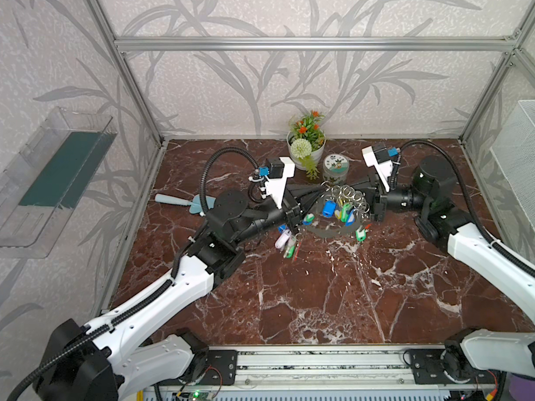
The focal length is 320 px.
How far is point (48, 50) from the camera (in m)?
0.745
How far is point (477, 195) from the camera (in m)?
1.077
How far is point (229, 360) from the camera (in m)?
0.757
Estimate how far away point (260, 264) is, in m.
0.920
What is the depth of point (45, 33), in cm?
73.5
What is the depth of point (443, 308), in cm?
84.0
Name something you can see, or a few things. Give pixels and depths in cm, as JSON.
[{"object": "aluminium base rail", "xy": [276, 369], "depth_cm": 75.9}]
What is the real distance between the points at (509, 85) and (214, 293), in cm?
110.6
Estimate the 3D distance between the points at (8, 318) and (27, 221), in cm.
19.8
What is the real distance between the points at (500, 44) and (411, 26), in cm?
27.4
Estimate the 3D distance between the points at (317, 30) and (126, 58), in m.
0.599
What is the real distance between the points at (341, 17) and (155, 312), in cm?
86.6
